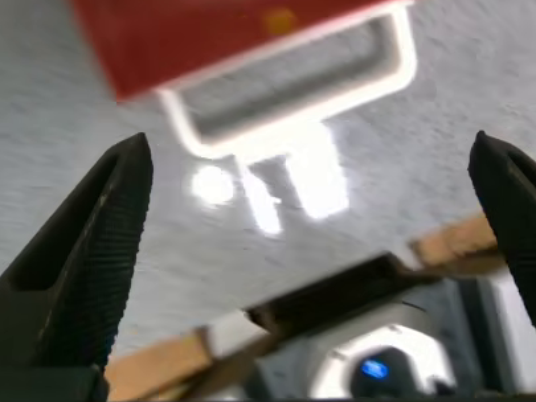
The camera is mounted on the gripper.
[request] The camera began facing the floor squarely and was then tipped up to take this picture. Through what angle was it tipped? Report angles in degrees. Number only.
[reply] 23
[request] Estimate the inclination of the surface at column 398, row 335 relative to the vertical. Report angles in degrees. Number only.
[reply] 79
